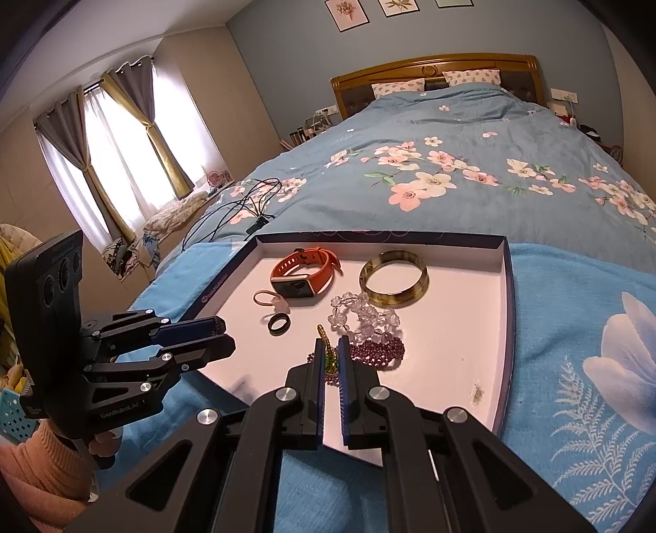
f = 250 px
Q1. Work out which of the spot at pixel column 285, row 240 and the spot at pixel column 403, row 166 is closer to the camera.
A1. the spot at pixel column 285, row 240

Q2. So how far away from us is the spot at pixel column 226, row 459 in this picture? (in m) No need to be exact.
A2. 0.06 m

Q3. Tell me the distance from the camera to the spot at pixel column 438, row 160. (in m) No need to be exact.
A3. 0.57 m

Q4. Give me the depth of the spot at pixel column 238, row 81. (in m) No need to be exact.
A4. 1.93 m

